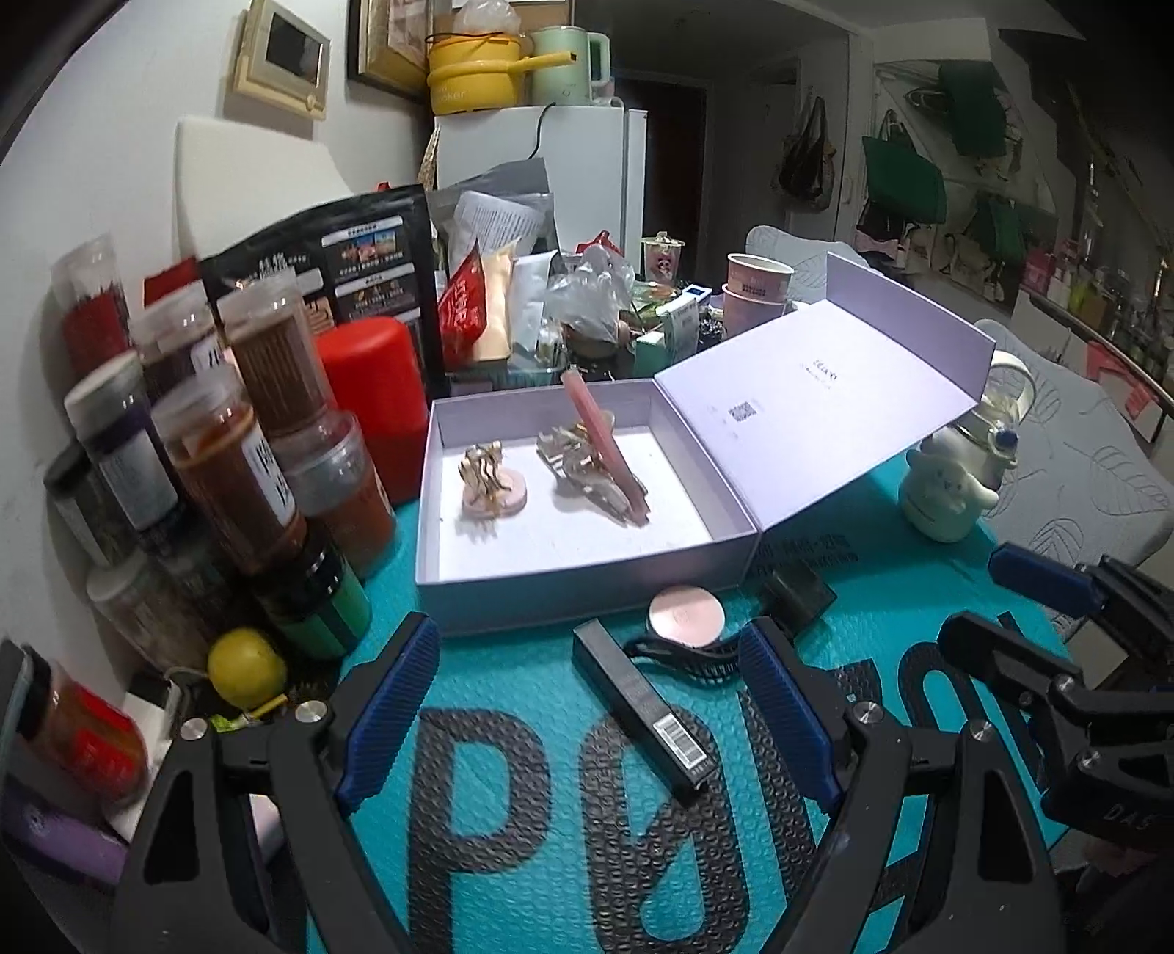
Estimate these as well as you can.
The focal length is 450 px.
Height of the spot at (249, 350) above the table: 188 mm
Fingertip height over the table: 147 mm
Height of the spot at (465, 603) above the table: 35 mm
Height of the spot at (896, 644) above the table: 0 mm
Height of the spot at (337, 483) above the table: 87 mm
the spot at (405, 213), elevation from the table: 240 mm
